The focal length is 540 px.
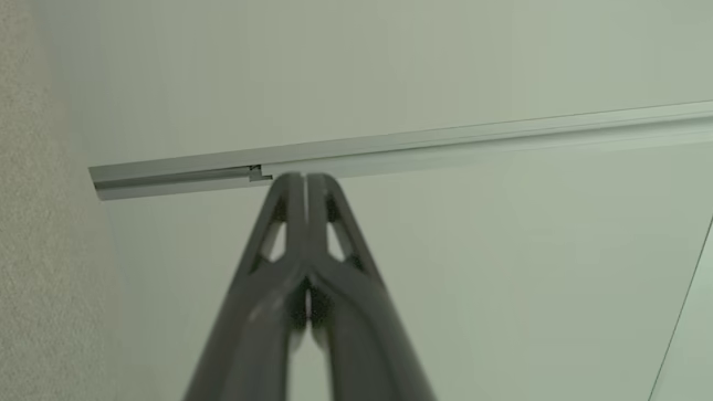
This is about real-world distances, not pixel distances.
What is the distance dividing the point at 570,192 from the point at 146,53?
60.3cm

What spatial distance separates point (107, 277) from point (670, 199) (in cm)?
76.4

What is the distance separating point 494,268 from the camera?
87.3 centimetres

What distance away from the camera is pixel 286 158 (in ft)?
2.390

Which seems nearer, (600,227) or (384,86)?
(384,86)

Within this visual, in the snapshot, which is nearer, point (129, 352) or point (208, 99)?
point (129, 352)

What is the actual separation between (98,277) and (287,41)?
34.0 cm

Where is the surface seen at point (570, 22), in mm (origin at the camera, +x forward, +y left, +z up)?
(645, -255, 211)

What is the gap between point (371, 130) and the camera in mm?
709

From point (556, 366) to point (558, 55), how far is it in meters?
0.601

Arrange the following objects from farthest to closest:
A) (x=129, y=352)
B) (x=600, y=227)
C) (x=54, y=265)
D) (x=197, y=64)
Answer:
1. (x=600, y=227)
2. (x=197, y=64)
3. (x=129, y=352)
4. (x=54, y=265)

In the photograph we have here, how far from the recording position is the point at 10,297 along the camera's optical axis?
277mm

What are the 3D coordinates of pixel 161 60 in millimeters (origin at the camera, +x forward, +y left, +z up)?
(623, 233, 165)

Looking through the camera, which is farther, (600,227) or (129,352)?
(600,227)

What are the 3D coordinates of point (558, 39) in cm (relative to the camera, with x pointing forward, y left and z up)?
(65.6, -24.3, 19.4)

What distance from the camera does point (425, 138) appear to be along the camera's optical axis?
0.726m

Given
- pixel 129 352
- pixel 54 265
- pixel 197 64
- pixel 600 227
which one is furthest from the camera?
pixel 600 227

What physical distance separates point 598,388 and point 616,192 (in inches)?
17.99

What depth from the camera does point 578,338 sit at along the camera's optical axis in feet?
3.285

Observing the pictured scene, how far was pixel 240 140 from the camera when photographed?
700 millimetres

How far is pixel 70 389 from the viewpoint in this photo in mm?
342

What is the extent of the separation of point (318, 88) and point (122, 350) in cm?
36.3

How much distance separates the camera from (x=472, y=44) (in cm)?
64.8
